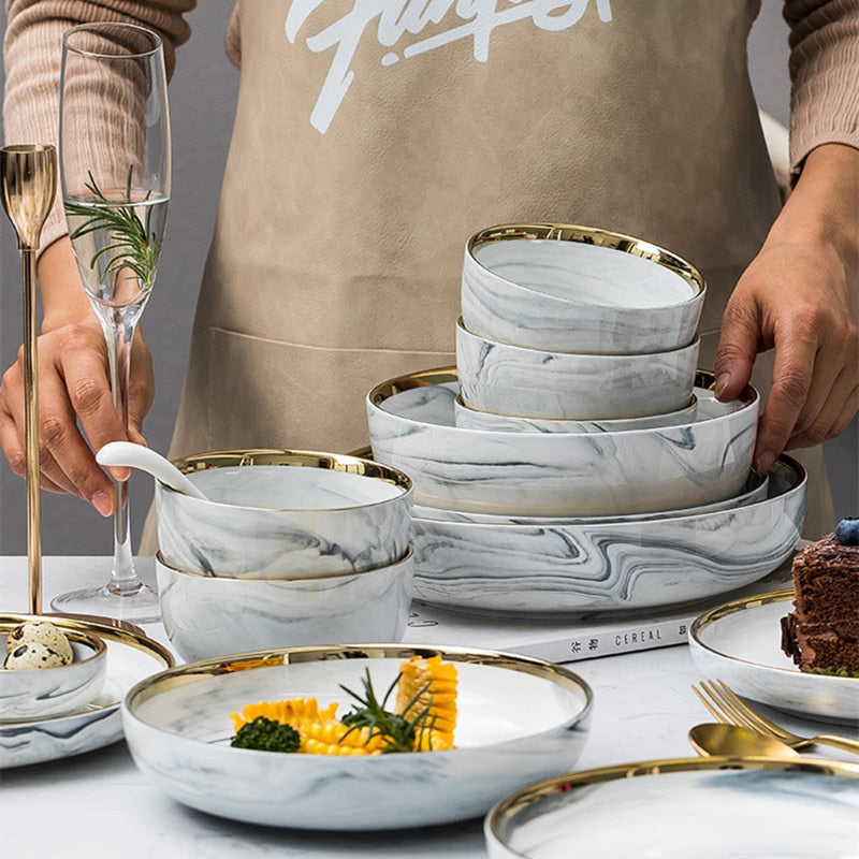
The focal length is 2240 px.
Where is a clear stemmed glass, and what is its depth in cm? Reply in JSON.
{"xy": [115, 229], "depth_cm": 93.9}
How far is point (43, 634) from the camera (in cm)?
78.1
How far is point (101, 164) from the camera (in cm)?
94.6
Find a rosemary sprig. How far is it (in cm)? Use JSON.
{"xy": [121, 233], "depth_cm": 94.0}
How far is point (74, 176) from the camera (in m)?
0.946
